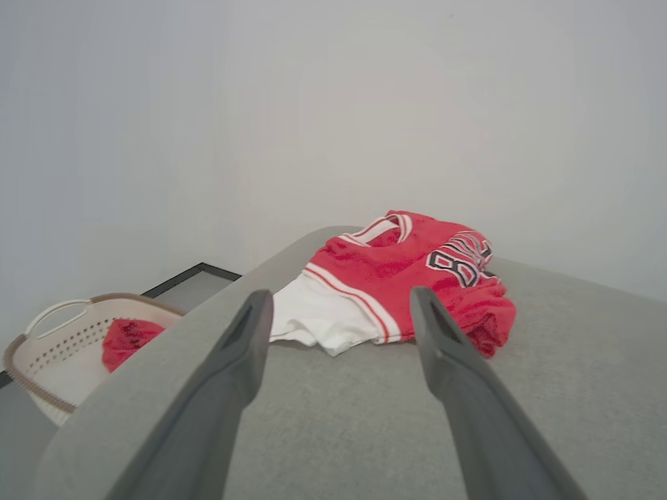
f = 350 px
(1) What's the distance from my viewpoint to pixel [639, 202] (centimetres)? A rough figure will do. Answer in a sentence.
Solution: Along the camera's viewing axis, pixel [639, 202] is 57 centimeters out.
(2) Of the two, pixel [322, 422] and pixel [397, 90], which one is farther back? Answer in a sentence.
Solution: As for pixel [322, 422] and pixel [397, 90], the farther away is pixel [397, 90].
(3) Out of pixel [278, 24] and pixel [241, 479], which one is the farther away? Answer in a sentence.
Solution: Comparing how far pixel [278, 24] and pixel [241, 479] are from the camera, the farther is pixel [278, 24].
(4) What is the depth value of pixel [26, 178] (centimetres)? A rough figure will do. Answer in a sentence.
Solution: As far as I can tell, pixel [26, 178] is 65 centimeters from the camera.
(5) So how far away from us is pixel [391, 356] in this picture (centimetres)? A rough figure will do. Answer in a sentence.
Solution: In camera coordinates, pixel [391, 356] has a depth of 30 centimeters.
